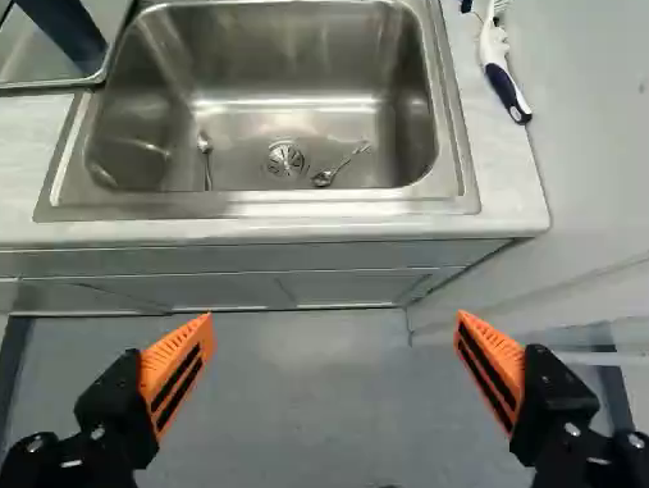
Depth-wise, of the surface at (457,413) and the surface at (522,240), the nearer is the surface at (522,240).
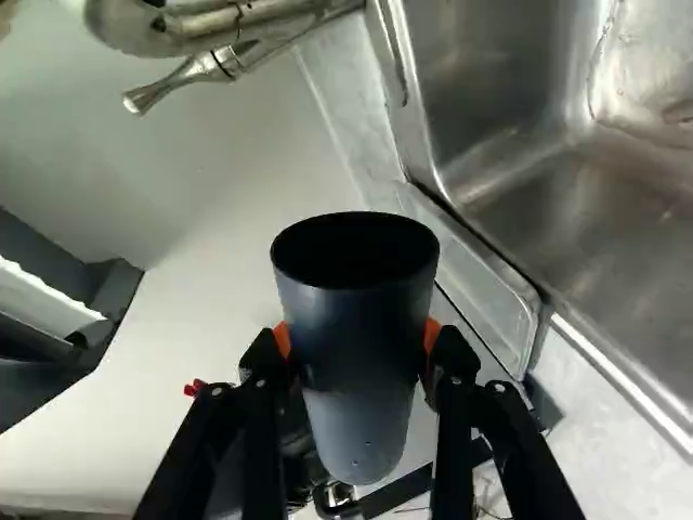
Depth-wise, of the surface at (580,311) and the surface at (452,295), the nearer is the surface at (580,311).
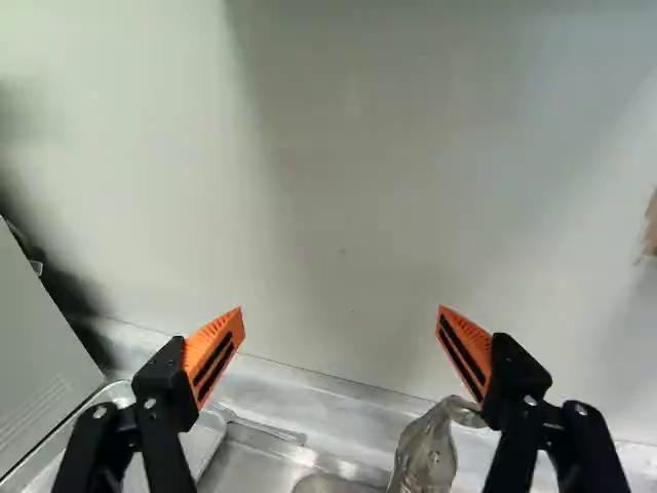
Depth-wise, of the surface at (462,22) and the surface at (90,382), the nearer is the surface at (462,22).
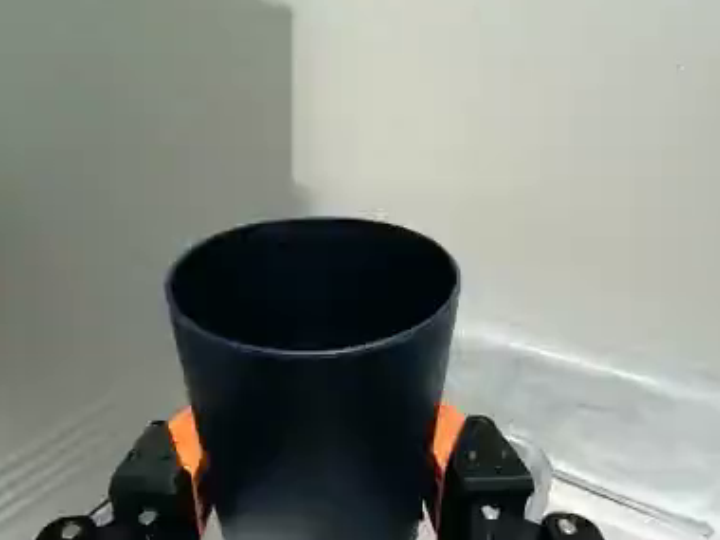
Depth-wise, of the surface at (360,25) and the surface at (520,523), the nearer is the surface at (520,523).
